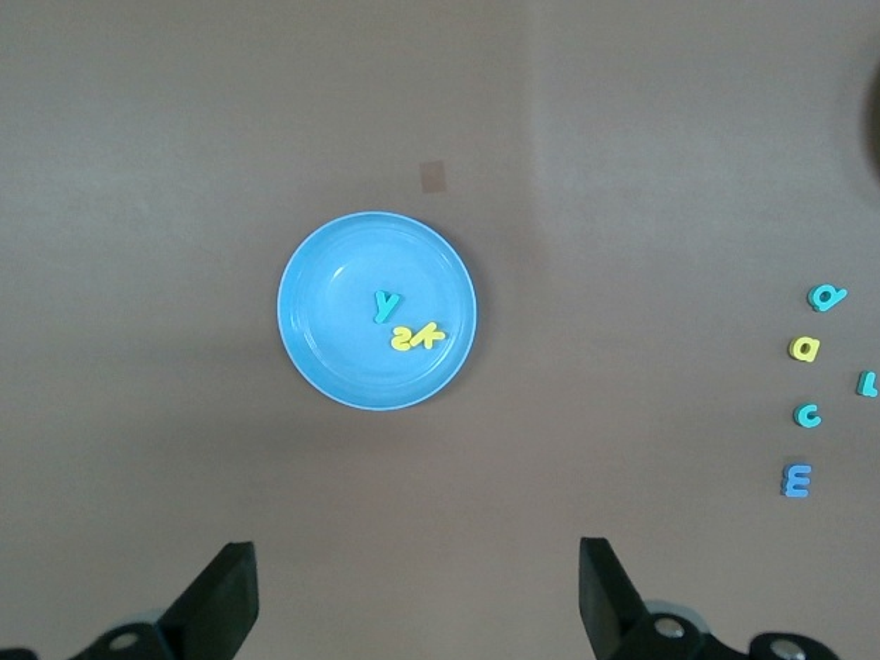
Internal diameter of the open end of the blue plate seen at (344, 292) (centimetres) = 19
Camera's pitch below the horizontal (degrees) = 82
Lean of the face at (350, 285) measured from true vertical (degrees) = 89
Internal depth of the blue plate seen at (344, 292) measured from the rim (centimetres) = 2
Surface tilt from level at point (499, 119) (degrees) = 0
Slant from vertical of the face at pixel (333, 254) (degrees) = 67
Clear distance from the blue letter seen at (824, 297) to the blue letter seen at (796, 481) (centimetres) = 17
